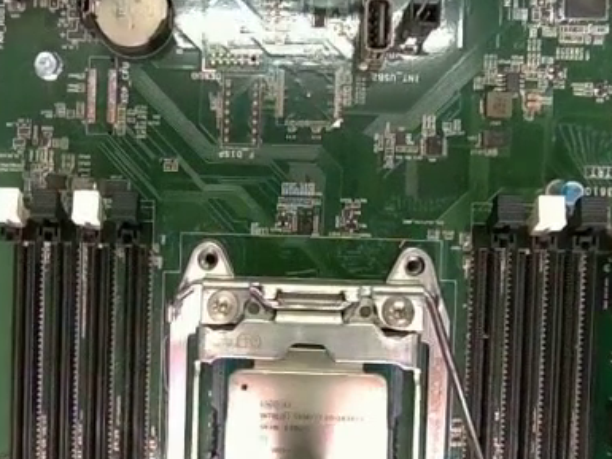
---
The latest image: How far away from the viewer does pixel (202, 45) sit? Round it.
about 7 in

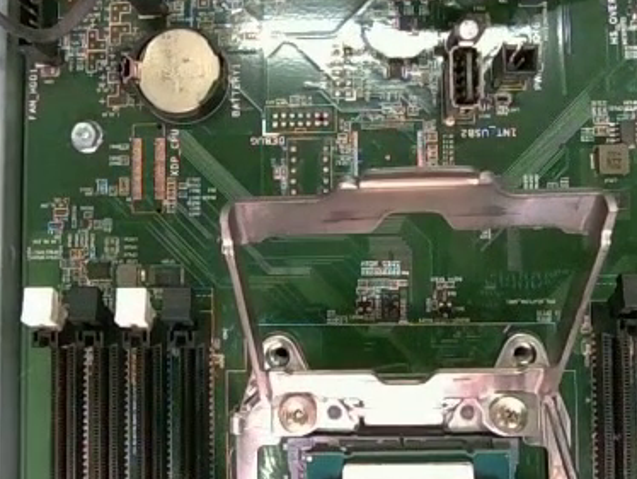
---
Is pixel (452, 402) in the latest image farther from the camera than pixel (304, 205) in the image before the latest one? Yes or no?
no

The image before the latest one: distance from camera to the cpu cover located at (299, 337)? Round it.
about 6 in

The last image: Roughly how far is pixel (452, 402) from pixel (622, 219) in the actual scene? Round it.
about 2 in

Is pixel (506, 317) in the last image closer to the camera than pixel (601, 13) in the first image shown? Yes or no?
yes

